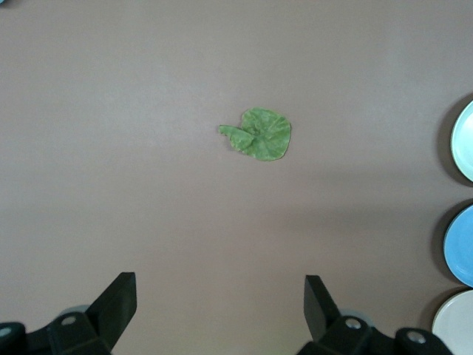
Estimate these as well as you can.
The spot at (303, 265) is 0 cm above the work surface.
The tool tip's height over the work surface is 45 cm.
